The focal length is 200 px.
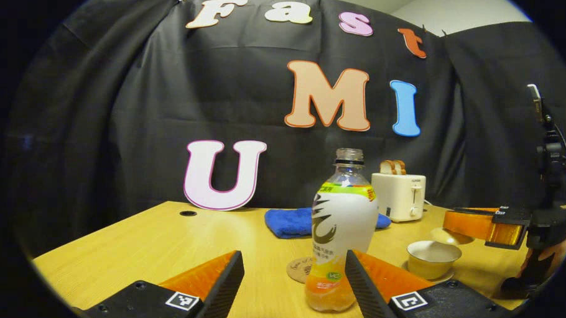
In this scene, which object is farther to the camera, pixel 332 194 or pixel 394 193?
pixel 394 193

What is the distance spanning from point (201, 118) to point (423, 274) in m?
1.005

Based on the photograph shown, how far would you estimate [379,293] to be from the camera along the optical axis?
0.071m

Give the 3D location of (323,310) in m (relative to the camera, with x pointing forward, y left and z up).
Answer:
(0.176, -0.046, -0.215)

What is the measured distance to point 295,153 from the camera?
2.851ft

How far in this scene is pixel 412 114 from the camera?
0.866 meters

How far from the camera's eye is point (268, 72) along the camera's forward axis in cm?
84.5

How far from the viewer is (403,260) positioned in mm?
296

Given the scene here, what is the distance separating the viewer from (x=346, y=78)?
84.5 centimetres

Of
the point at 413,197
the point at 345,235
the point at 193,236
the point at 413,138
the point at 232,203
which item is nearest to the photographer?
the point at 345,235

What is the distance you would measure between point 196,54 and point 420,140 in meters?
1.292

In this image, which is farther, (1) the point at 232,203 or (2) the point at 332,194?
(1) the point at 232,203

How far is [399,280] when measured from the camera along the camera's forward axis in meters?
0.080

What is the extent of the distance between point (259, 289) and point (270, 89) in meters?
0.844

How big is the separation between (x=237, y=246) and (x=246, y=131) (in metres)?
0.591

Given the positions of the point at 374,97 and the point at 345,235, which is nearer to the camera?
the point at 345,235

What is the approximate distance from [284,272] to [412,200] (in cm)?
51.5

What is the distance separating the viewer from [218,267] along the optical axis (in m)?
0.109

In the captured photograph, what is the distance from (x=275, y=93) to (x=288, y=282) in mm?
815

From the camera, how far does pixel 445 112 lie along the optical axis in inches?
33.39

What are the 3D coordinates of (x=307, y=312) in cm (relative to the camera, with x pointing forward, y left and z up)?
(17.8, -2.7, -21.9)

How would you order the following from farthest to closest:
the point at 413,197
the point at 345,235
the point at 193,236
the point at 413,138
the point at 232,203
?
the point at 413,138 → the point at 232,203 → the point at 413,197 → the point at 193,236 → the point at 345,235

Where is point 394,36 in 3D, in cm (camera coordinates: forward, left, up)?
(88.6, -68.0, 90.0)
